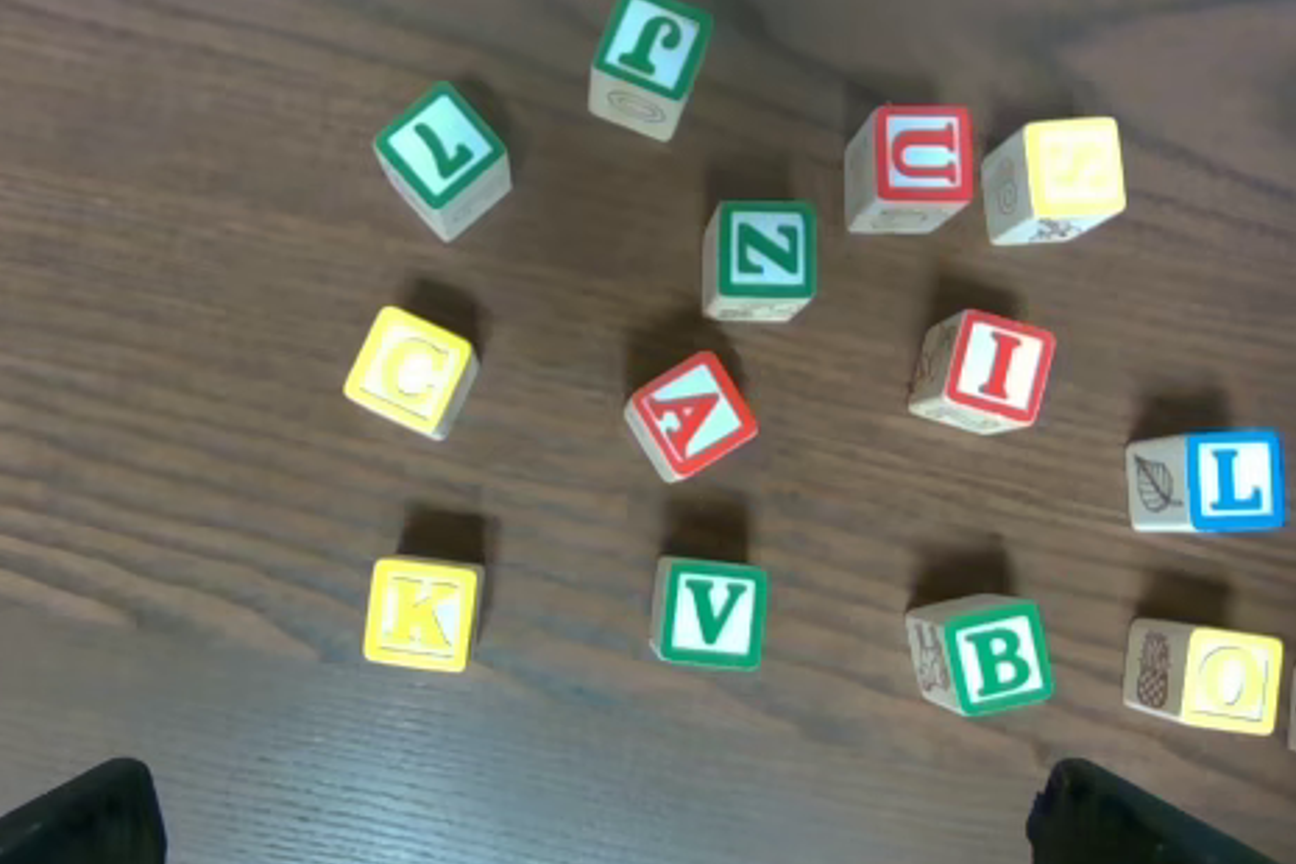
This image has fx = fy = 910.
Input: Is the red-faced cube seen at (988,355) too wide to fit in a gripper that opens to 2 cm? True or false?
Output: true
Input: Holding the camera still, in which sideways direction must the red-faced cube seen at (988,355) be moved to be centred in the image?
Output: left
